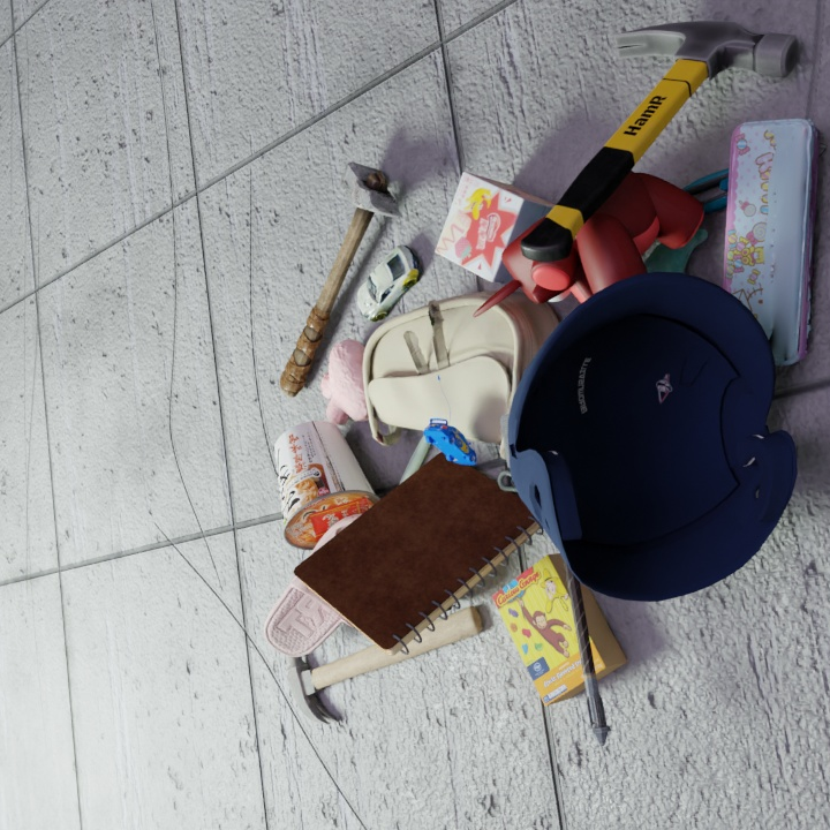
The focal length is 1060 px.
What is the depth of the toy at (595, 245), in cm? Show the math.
Opposite edges: (477, 315), (686, 192)
Physical span ~ 23.0 cm
Span in the image = sqrt((686 - 477)**2 + (315 - 192)**2) = 243 px
Depth = focal length * physical span / span in the image = 1060 * 23.0 / 243 = 100.3 cm
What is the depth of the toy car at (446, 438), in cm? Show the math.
Opposite edges: (429, 419), (475, 465)
Physical span ~ 6.9 cm
Span in the image = sqrt((475 - 429)**2 + (465 - 419)**2) = 65 px
Depth = focal length * physical span / span in the image = 1060 * 6.9 / 65 = 112.5 cm
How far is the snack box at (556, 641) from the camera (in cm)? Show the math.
Opposite edges: (519, 574), (580, 692)
Physical span ~ 13.7 cm
Span in the image = sqrt((580 - 519)**2 + (692 - 574)**2) = 133 px
Depth = focal length * physical span / span in the image = 1060 * 13.7 / 133 = 109.2 cm
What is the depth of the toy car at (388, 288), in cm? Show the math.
Opposite edges: (415, 253), (361, 314)
Physical span ~ 9.8 cm
Span in the image = sqrt((415 - 361)**2 + (314 - 253)**2) = 81 px
Depth = focal length * physical span / span in the image = 1060 * 9.8 / 81 = 128.2 cm
